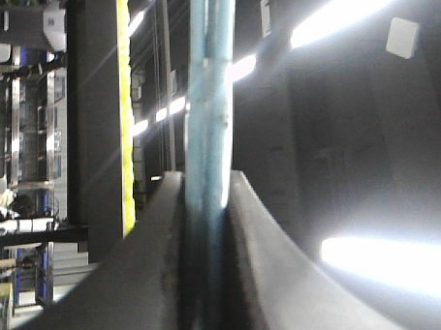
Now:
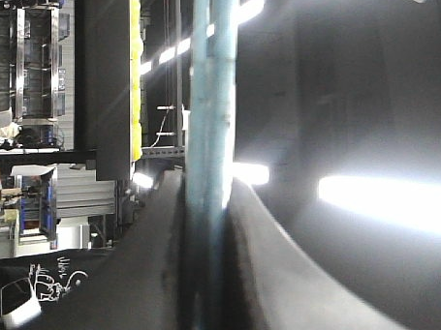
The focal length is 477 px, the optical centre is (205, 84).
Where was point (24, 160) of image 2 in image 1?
[16, 240]
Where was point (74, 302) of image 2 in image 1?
on the gripper
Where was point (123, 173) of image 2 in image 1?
hidden
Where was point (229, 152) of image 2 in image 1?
moved
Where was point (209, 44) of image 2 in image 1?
moved
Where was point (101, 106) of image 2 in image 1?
[92, 185]
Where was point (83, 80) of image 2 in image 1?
[76, 154]
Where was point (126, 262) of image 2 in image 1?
on the gripper
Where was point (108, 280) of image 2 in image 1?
on the gripper
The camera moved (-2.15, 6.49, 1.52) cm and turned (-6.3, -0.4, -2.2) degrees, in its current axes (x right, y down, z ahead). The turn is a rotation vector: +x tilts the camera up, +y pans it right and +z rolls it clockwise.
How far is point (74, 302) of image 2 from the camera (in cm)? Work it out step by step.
Same point in image 1: it moves with the camera, so can't triangulate
Depth ≈ 6.6 cm
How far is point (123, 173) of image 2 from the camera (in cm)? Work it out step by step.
Same point in image 1: hidden, so can't triangulate
Depth ≈ 145.5 cm
